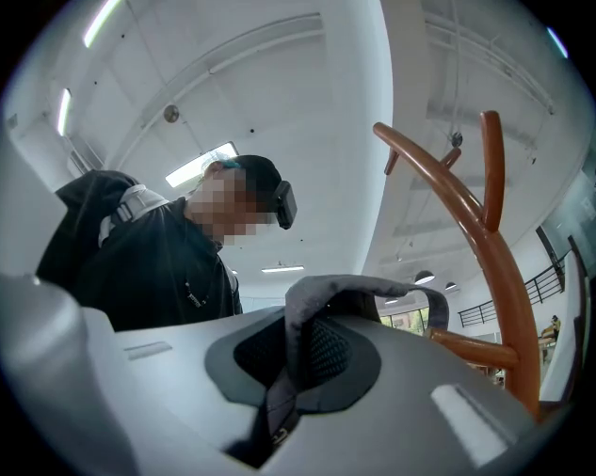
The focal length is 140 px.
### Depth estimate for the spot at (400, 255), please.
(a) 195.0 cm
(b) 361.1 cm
(b) 361.1 cm

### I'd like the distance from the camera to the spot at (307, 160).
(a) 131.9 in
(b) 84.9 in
(b) 84.9 in

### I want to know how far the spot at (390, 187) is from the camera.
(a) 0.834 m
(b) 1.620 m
(a) 0.834 m

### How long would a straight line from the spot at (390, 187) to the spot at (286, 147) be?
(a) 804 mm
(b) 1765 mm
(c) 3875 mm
(b) 1765 mm

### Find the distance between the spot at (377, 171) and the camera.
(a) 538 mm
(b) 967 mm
(b) 967 mm

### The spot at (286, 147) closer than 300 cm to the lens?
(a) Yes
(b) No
(a) Yes

